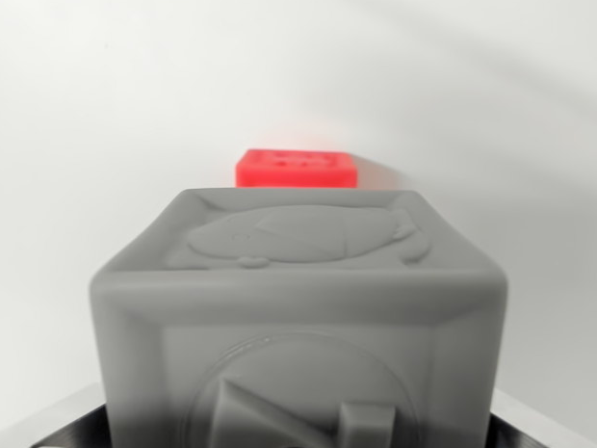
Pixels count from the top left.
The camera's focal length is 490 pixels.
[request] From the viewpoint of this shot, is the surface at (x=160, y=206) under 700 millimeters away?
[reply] Yes
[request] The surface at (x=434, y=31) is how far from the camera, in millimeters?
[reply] 243 millimeters
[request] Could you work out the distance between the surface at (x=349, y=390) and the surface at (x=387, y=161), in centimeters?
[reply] 20.2 centimeters
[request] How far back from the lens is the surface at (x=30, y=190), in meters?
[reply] 0.267 meters
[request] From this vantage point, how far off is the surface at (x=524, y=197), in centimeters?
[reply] 26.6 centimeters
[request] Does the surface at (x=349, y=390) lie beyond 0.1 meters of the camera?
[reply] No
